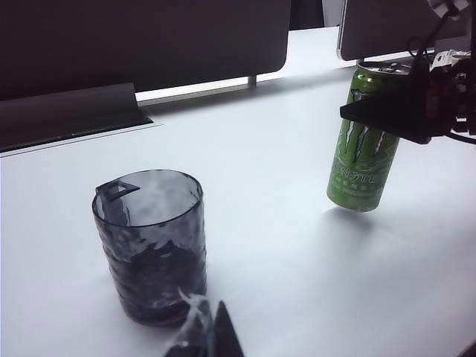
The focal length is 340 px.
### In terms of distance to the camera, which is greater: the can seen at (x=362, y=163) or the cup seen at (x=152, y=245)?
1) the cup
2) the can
2

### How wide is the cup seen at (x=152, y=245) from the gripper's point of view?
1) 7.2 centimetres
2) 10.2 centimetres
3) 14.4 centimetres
1

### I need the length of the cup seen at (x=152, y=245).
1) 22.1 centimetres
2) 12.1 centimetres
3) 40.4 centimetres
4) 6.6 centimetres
2

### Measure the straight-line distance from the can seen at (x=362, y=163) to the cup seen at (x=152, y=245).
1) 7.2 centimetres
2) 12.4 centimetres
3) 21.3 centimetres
3

